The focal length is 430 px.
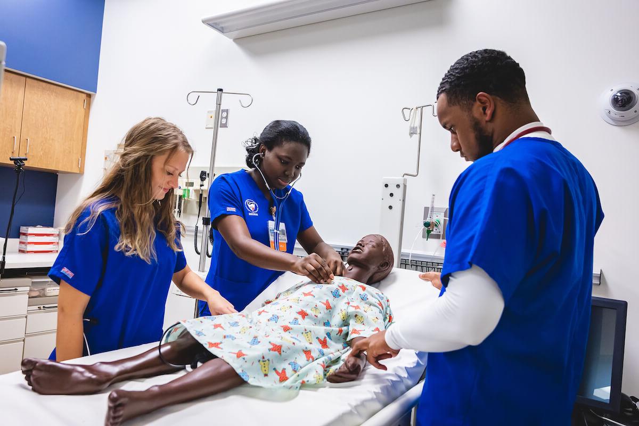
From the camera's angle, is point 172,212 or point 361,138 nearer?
point 172,212

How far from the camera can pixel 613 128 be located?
2.13 m

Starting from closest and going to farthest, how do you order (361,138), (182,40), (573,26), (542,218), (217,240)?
(542,218)
(217,240)
(573,26)
(361,138)
(182,40)

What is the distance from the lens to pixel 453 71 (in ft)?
3.25

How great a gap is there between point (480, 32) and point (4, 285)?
3.49m

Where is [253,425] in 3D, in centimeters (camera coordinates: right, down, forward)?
(-14, 45, 92)

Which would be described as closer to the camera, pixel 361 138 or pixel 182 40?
pixel 361 138

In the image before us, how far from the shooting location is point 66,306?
1.21 meters

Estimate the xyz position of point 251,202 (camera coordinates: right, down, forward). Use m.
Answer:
(-0.29, -0.04, 1.85)

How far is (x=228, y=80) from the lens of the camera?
3.49 metres

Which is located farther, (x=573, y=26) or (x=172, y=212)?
(x=573, y=26)

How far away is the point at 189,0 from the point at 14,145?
1.92m

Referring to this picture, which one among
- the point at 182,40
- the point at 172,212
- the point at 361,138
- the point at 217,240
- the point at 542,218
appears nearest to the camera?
the point at 542,218

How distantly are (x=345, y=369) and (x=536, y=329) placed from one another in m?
0.55

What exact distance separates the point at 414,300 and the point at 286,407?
3.16 feet

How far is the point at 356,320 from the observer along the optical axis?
147cm

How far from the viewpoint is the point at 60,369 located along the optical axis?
1008 millimetres

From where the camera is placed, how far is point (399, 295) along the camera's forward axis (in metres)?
1.93

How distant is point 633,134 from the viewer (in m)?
2.09

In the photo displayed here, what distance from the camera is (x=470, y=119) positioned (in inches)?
38.8

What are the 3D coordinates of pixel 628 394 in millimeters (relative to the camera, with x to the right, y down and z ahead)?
(1434, 843, 2002)

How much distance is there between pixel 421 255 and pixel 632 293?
40.7 inches

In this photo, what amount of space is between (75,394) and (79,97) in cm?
389
